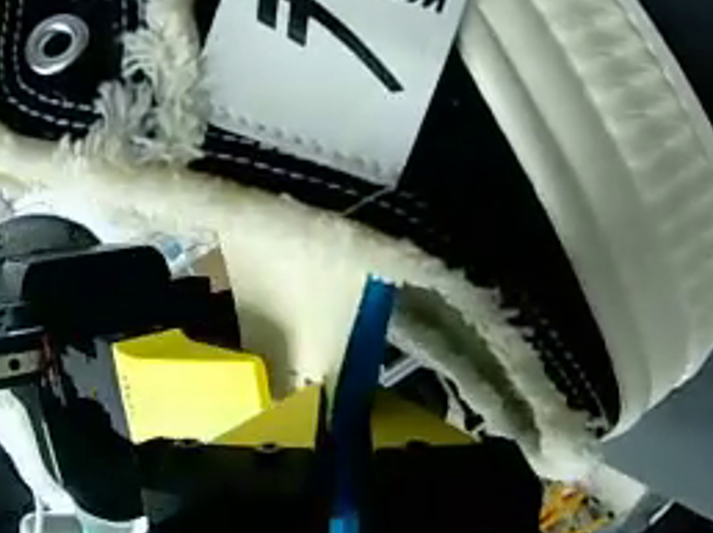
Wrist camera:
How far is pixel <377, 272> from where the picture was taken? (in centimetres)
Approx. 8.5 centimetres.
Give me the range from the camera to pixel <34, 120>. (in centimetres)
Approx. 7.4 centimetres.
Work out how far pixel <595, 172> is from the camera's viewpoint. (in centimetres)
Approx. 8.1 centimetres.
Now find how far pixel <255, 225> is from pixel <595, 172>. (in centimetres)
Approx. 5.0 centimetres.
